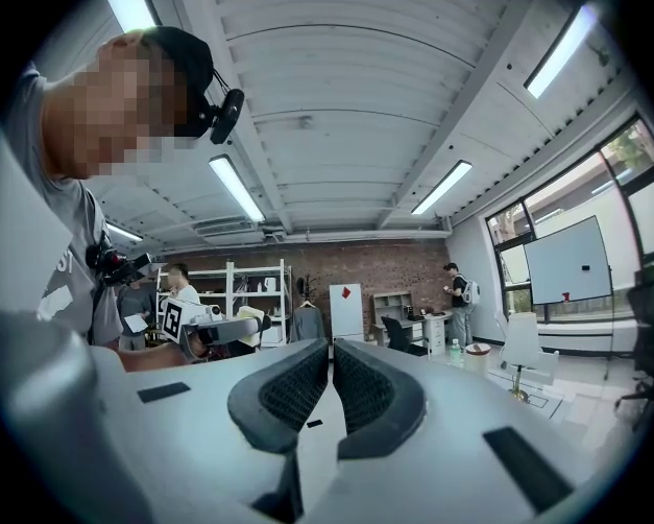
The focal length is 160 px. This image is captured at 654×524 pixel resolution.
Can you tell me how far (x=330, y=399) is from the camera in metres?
1.727

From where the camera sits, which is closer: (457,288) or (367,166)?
(367,166)

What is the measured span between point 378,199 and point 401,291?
1.935 metres

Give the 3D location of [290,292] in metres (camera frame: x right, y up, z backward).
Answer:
(-0.732, -0.618, -3.097)

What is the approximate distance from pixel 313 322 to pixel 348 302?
69.3 centimetres

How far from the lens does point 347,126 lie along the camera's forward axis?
1.283 m

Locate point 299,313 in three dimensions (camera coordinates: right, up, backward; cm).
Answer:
(-45.6, -86.8, -256.5)

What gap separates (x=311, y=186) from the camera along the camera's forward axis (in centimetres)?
218.9

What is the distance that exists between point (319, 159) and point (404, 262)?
2786 mm

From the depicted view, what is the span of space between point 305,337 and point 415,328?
2058mm

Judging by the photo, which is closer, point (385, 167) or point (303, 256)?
point (385, 167)

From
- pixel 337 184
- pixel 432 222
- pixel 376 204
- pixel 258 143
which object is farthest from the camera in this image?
pixel 432 222

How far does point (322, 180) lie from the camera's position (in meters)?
2.081

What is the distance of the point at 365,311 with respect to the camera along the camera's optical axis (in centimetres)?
313.7

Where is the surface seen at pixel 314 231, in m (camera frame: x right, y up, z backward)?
(-0.286, 0.705, -3.567)

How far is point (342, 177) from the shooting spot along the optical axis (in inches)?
80.95

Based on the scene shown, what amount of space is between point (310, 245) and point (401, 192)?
2072mm

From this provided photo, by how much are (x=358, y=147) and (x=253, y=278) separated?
296.6 cm

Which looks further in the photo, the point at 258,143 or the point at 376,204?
the point at 376,204

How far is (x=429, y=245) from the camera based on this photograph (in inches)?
136.90

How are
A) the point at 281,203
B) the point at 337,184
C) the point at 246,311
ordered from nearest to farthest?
the point at 246,311, the point at 337,184, the point at 281,203

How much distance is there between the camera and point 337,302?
2562mm

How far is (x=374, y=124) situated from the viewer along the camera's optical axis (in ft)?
4.094
